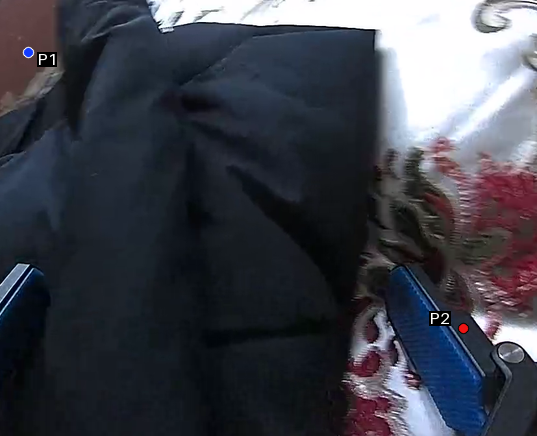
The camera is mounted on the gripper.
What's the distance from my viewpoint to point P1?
~1213 millimetres.
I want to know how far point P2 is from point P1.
~1593 millimetres.
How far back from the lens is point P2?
~83 millimetres.
